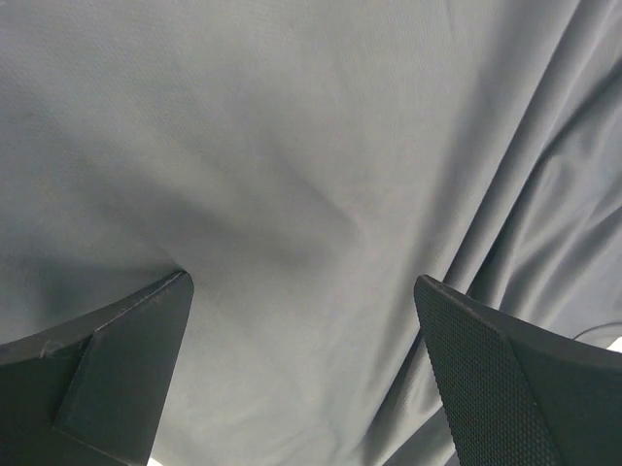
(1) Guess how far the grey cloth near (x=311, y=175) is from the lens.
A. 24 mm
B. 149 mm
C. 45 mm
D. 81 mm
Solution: B.
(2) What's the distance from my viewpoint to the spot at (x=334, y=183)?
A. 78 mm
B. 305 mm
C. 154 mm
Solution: C.
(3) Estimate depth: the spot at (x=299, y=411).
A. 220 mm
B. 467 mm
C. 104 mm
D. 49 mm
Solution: A.
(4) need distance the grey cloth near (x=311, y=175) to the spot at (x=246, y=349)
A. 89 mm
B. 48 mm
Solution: A.
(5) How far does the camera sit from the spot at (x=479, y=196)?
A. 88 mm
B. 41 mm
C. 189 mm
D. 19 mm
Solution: C.
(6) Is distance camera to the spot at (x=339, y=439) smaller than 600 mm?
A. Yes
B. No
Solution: A.
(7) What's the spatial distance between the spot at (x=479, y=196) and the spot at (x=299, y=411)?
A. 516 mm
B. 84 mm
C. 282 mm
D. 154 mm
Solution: D.
